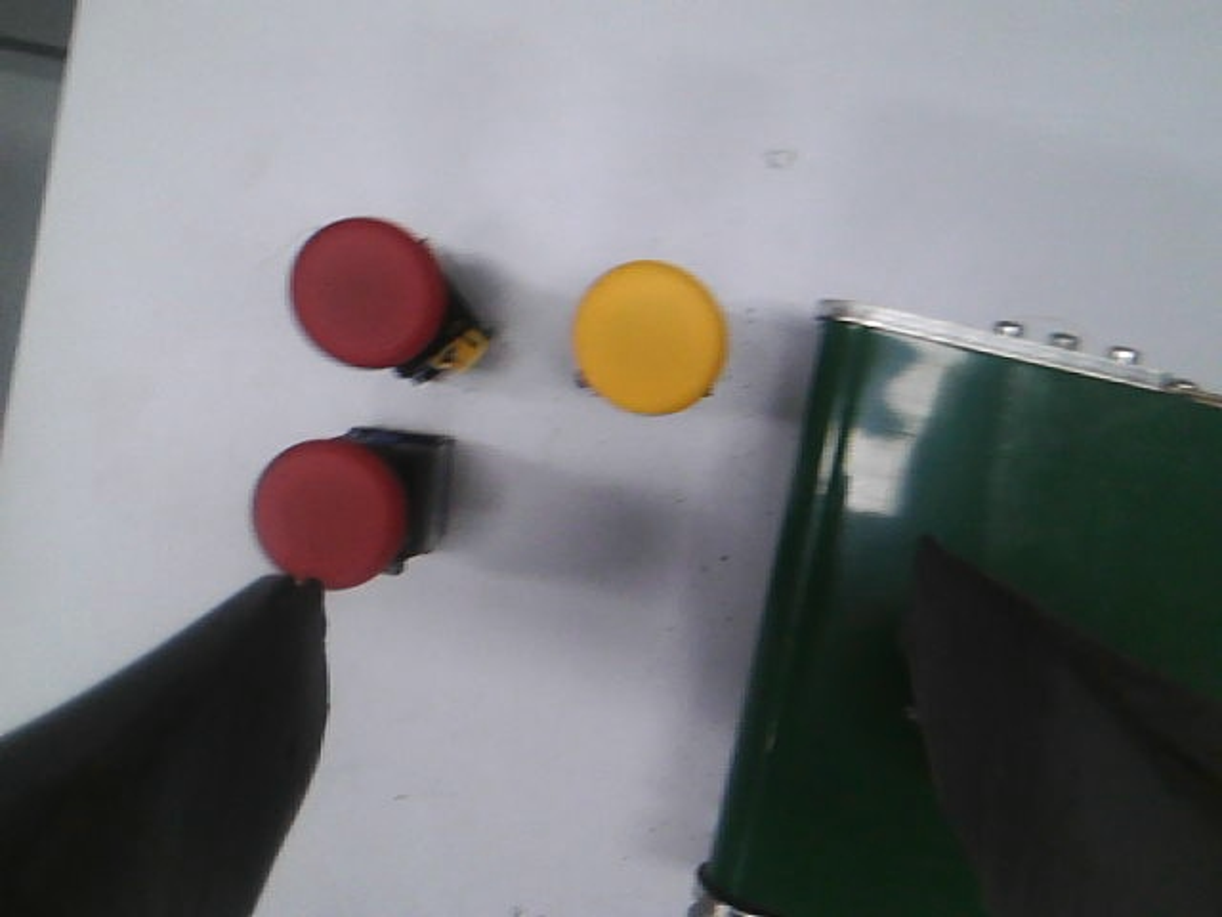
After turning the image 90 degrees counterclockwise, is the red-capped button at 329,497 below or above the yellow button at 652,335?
below
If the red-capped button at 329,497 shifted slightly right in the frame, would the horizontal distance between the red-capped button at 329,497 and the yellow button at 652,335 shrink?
yes
